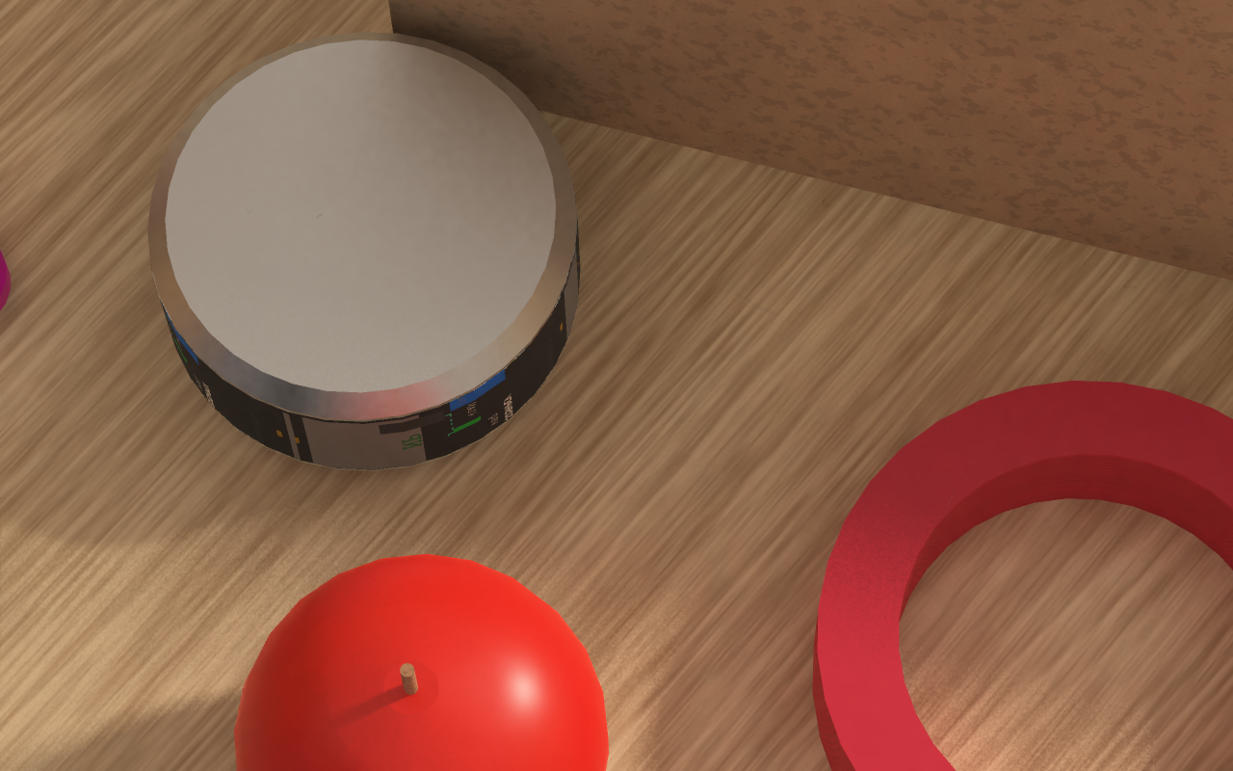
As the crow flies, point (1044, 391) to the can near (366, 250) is 136 mm.
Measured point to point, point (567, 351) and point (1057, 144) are 108 mm apart.
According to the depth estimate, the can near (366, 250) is 691 mm from the camera.
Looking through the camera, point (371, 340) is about 683 mm away.
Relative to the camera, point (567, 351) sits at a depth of 720 mm.
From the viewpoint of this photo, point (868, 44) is 677 mm away.
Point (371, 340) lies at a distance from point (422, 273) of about 17 mm.
